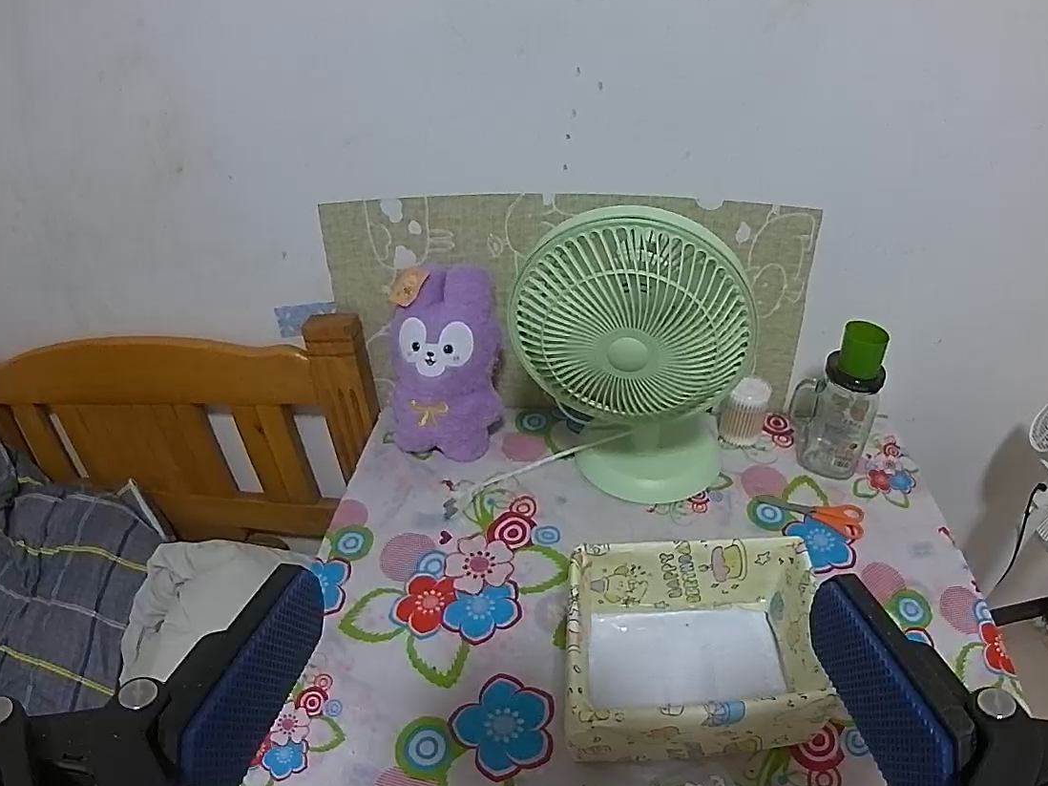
Q1. If you subtract the horizontal image position of the purple plush from that of the green fan, measured from the left edge, is the result positive?
a) no b) yes
A1. b

Q2. If the arms must not cross, with one working from the image's left and the other from its right, which object goes to the left arm, the green fan or the purple plush?
a) the purple plush b) the green fan
A2. a

